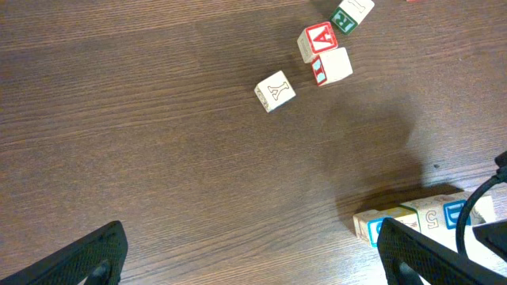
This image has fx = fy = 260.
The gap from the gripper tips to the green-printed block at (342,20) is around 278 mm.
